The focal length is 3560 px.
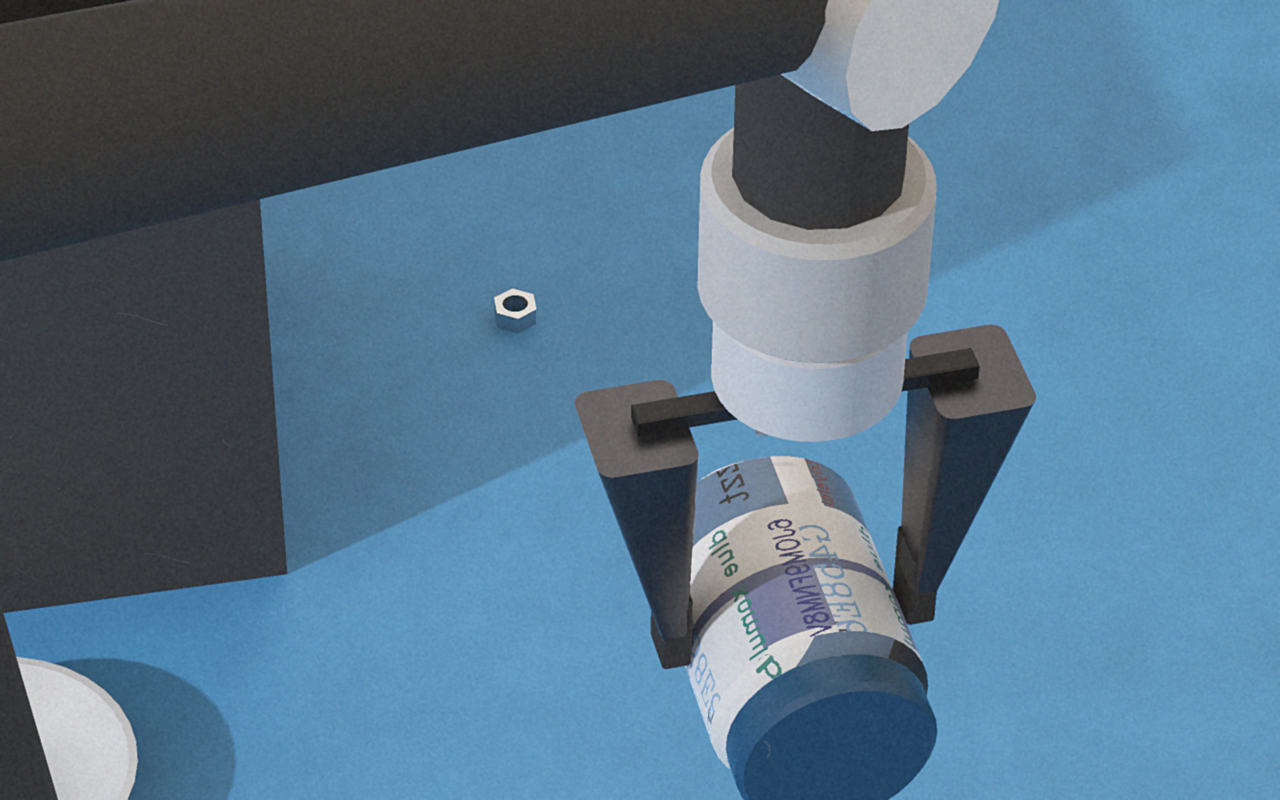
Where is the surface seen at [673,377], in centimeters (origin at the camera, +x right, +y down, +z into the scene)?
(1.4, -0.9, 143.8)

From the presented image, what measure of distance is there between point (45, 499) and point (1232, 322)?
496mm

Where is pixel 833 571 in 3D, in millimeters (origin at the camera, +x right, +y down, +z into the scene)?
(59, 52, 1081)

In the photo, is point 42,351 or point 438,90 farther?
point 42,351

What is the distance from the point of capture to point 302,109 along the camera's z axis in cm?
76.2

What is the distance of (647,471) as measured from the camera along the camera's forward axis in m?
1.013

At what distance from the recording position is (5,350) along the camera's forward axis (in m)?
1.250

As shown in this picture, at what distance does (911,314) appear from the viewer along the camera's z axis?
0.987 metres

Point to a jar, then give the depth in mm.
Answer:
(801,639), 1060 mm

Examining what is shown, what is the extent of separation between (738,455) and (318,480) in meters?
0.165

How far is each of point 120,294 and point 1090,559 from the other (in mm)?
388

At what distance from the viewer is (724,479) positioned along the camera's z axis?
111.0cm

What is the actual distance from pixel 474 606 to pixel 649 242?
22.3 centimetres

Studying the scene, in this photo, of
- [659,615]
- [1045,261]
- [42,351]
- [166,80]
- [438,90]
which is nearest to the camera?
[166,80]

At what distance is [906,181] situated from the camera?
3.194ft

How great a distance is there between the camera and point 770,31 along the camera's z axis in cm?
87.7

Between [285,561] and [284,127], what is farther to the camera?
[285,561]

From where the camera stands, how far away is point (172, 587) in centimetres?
134.6
